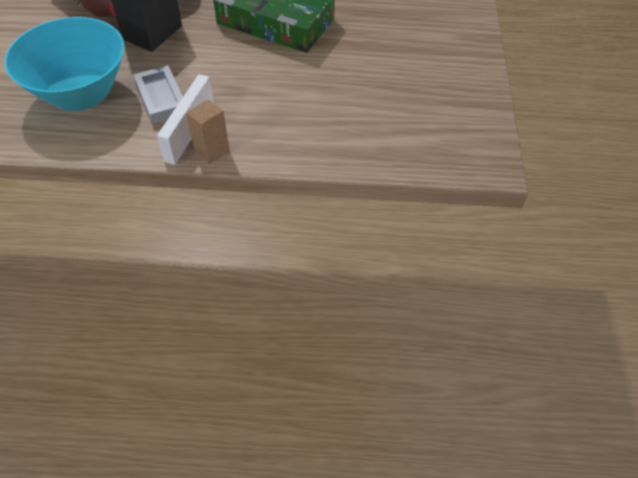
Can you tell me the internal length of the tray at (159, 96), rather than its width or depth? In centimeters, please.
6.5

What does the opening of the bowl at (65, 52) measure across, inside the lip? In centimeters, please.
13.9

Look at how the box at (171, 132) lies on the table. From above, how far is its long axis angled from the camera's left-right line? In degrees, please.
71

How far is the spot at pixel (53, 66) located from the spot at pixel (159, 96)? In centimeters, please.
15.3

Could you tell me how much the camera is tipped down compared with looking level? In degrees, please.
55

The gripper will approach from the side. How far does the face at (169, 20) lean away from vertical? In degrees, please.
0

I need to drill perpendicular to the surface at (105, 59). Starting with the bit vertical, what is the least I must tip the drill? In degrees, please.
59

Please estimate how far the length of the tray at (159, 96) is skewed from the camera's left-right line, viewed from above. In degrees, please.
66

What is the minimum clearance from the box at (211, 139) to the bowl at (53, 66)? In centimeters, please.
12.6

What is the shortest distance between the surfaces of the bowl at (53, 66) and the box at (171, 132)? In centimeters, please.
9.3

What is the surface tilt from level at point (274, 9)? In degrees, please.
0

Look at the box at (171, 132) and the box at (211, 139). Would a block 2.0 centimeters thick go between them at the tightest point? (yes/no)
No.

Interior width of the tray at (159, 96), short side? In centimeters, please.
3.1

